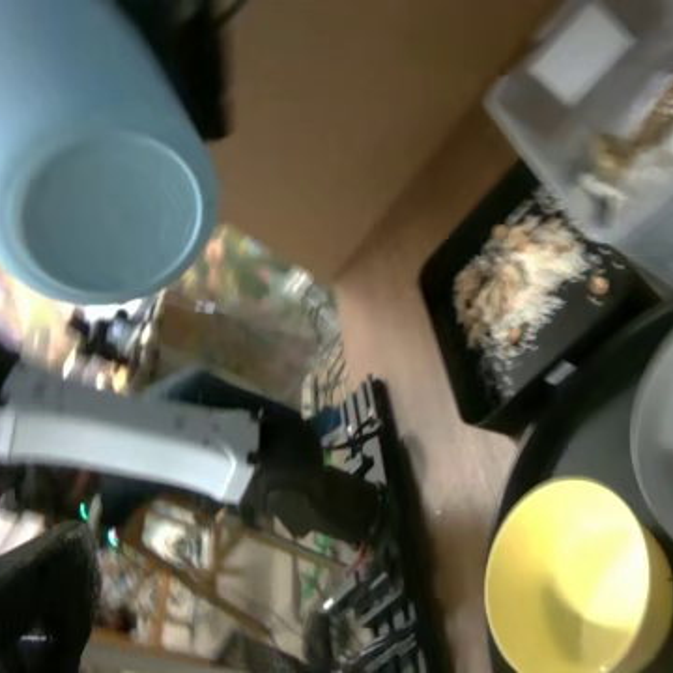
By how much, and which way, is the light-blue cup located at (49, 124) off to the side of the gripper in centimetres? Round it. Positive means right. -9
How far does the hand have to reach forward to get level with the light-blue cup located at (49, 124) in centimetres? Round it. 10
